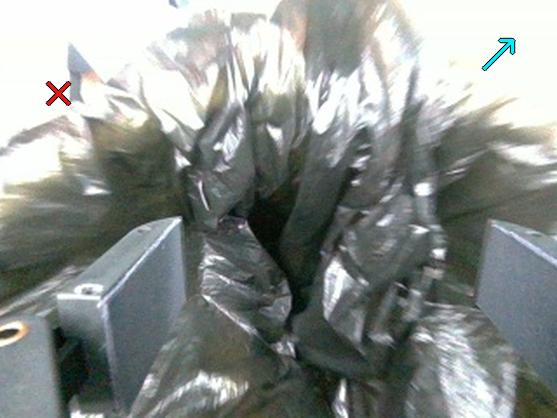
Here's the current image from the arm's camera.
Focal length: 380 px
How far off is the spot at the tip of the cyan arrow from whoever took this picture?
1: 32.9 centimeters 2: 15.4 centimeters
1: 32.9 centimeters
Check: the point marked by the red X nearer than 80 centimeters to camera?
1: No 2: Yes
2: Yes
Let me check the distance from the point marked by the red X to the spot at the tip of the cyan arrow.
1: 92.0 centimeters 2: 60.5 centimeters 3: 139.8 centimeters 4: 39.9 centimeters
4: 39.9 centimeters
